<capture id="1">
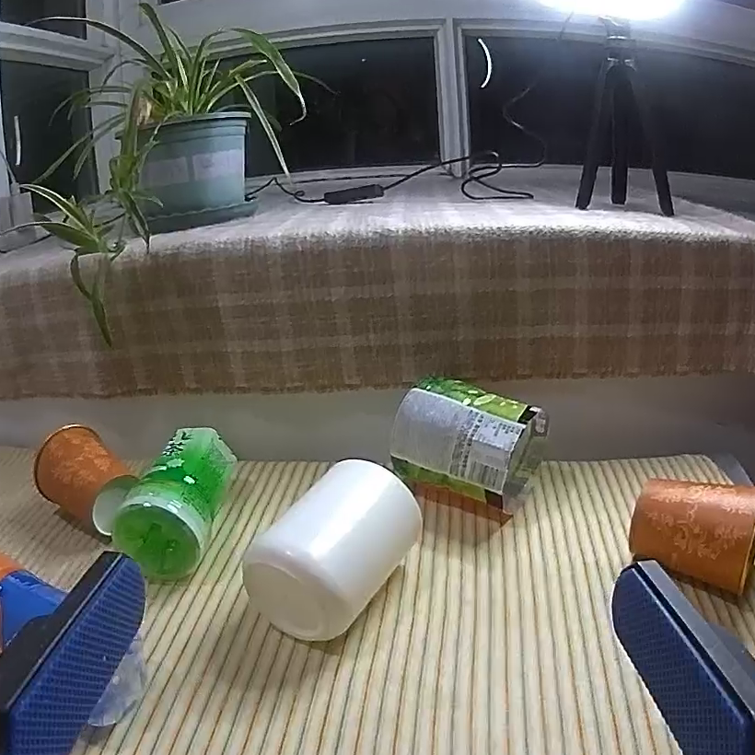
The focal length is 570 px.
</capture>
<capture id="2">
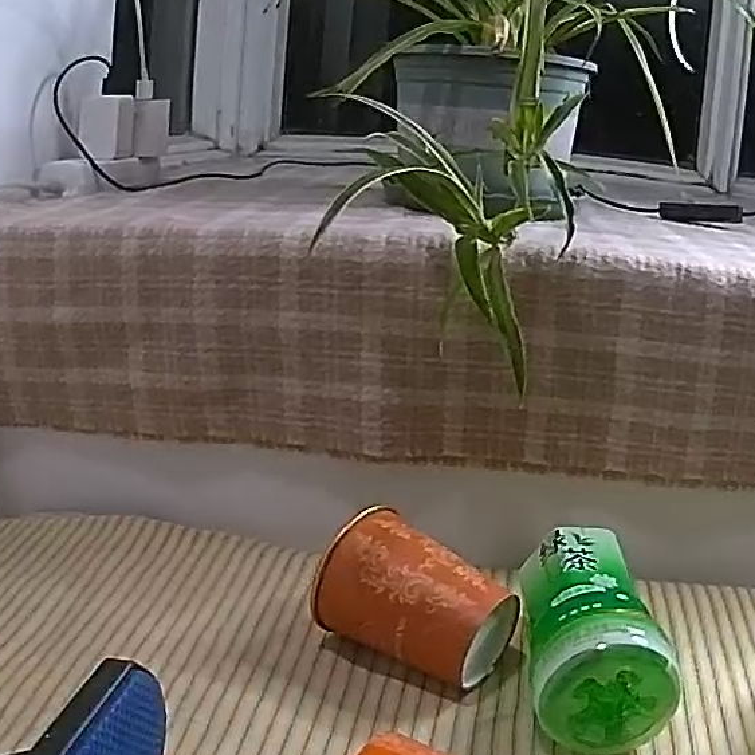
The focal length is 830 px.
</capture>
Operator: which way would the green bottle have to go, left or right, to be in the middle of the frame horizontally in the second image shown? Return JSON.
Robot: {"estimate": "left"}
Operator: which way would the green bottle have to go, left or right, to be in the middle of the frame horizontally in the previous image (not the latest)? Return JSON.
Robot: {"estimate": "right"}
